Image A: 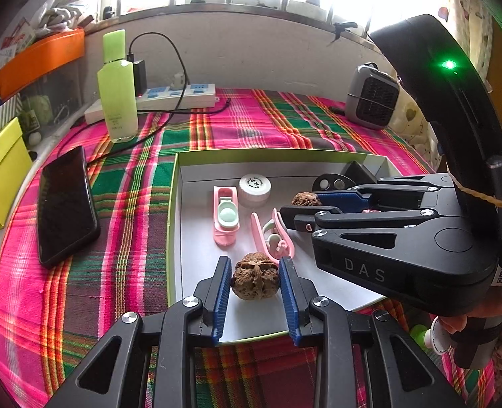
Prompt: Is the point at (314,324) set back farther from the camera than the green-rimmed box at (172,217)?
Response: no

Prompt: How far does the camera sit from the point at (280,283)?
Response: approximately 105 mm

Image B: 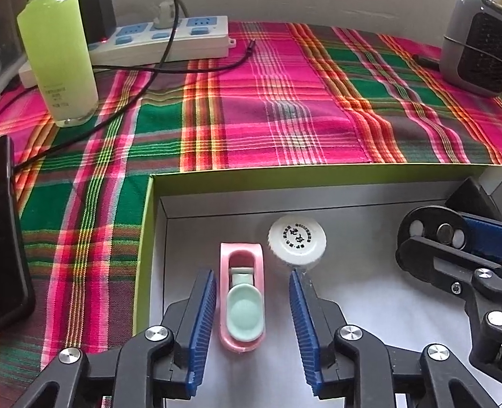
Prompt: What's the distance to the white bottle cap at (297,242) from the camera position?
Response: approximately 128 mm

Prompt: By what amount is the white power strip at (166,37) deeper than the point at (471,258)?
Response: approximately 154 mm

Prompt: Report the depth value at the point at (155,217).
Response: approximately 129 mm

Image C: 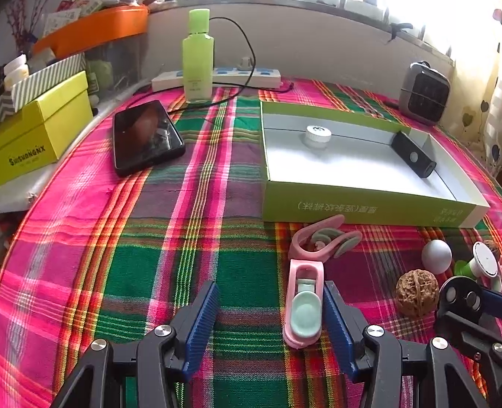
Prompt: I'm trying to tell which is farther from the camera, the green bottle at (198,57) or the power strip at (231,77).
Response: the power strip

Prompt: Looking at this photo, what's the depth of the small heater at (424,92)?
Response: approximately 337 mm

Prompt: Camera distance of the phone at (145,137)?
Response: approximately 229 mm

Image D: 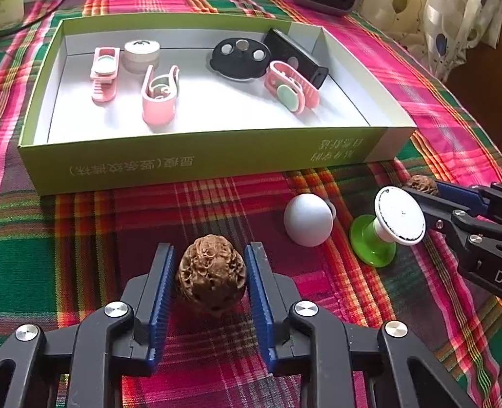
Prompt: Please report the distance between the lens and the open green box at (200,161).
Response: approximately 143 mm

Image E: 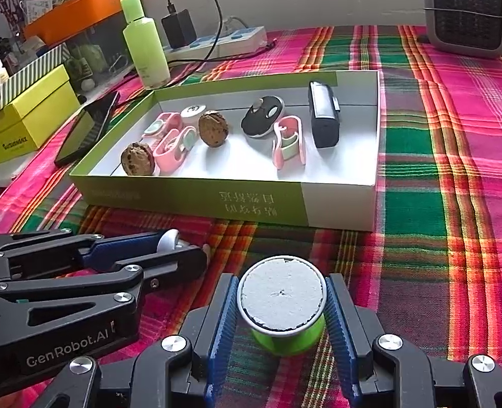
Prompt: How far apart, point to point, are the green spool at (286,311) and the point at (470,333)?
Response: approximately 90 mm

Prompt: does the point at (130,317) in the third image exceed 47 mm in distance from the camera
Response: yes

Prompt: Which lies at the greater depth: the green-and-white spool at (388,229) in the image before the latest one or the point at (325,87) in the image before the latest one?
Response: the point at (325,87) in the image before the latest one

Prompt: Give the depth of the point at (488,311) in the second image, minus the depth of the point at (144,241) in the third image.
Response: -76 mm

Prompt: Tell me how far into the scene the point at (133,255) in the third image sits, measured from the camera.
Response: approximately 137 mm

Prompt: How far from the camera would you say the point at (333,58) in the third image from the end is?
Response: approximately 512 mm

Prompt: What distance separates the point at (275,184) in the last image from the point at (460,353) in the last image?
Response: approximately 126 mm

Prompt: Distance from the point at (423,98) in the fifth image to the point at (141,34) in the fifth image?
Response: approximately 382 mm

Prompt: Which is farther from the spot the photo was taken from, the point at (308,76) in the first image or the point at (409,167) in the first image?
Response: the point at (308,76) in the first image

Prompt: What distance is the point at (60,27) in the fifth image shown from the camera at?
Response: approximately 506 mm

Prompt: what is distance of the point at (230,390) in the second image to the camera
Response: approximately 106 mm

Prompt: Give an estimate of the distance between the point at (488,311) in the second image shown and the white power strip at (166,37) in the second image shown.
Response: approximately 323 mm

